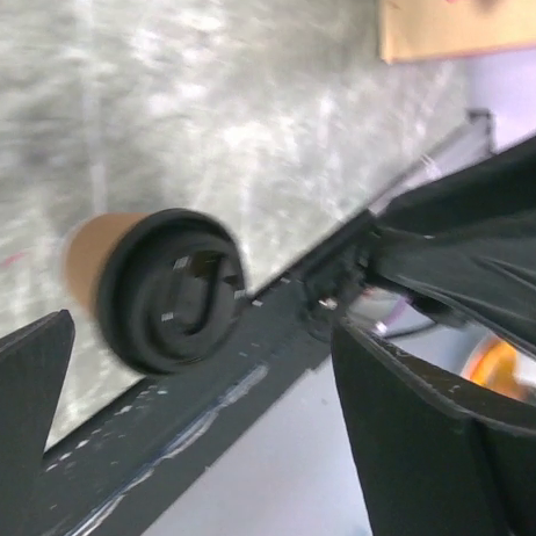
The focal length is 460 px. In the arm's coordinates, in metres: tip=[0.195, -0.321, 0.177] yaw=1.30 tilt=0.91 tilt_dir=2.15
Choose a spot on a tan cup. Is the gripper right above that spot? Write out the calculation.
Tan cup: pixel (96, 238)
Where the gripper would land: (101, 279)
Gap right in the picture ≈ 0.020 m
Gap up in the picture ≈ 0.010 m
Picture right, in the arm's axes = (cos(yaw), sin(yaw)) = (cos(1.30), sin(1.30)) = (0.267, 0.964)
Picture up, in the arm's axes = (-sin(yaw), cos(yaw)) = (-0.964, 0.267)
Move = gap right × picture right + gap up × picture up = 0.020 × (0.267, 0.964) + 0.010 × (-0.964, 0.267) = (-0.004, 0.022) m
New position = tip + move = (0.195, -0.321) + (-0.004, 0.022) = (0.191, -0.299) m
Length of the move = √((-0.004)² + 0.022²) = 0.022 m
Lined up (within 0.02 m)? 0.022 ≥ 0.02, so no
